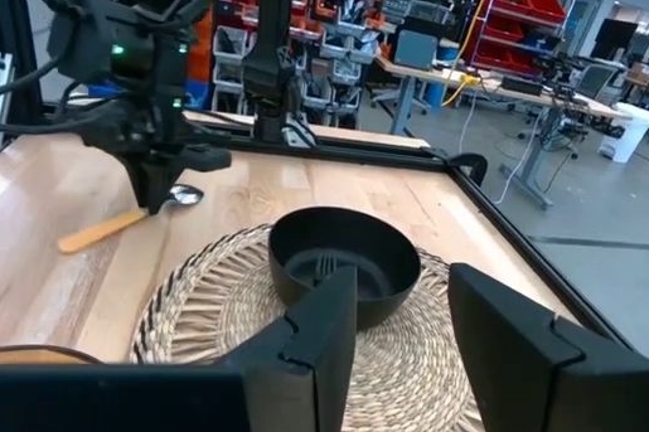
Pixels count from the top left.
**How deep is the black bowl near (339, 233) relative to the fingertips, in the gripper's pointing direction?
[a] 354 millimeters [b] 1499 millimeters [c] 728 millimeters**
[a]

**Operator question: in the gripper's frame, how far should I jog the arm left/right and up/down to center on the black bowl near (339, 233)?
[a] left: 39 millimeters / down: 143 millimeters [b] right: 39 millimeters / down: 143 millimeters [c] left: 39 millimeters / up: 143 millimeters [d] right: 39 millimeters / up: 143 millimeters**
[a]

